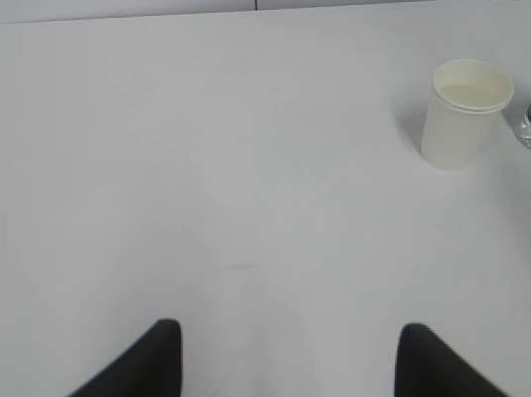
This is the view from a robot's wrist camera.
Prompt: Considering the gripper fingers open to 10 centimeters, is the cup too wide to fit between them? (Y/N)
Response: N.

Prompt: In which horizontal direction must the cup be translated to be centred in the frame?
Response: Left.

